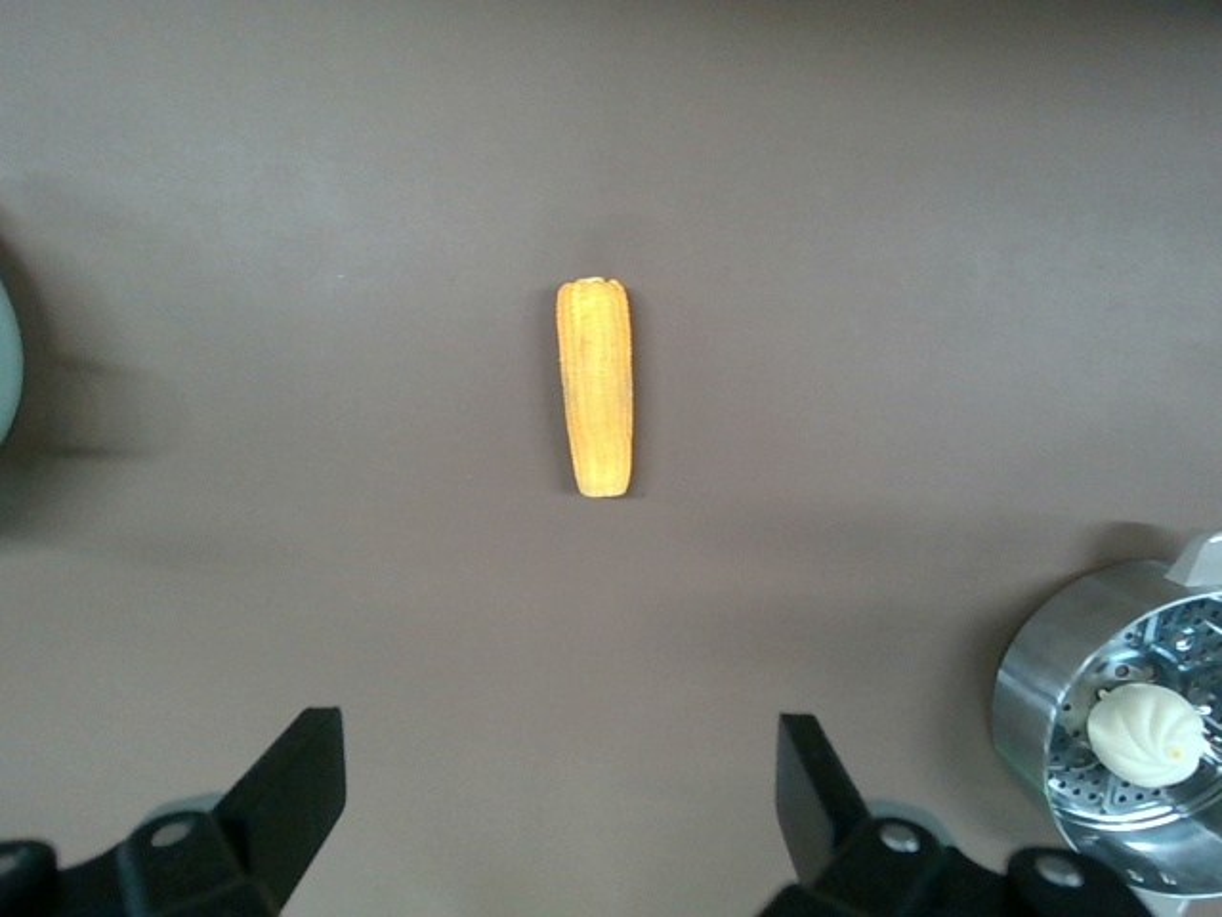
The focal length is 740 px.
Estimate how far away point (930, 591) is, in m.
0.582
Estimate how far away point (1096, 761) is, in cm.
60.6
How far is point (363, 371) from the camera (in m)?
0.548
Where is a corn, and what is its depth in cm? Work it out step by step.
Position in the image: (592, 306)
Opposite edges: (590, 280), (604, 495)
Apparent size = sqrt((604 - 590)^2 + (495 - 280)^2) = 215 px
Real size ≈ 15.0 cm
Distance from the camera = focal length * real size / apparent size = 740 * 15.0 / 215 = 51.6 cm
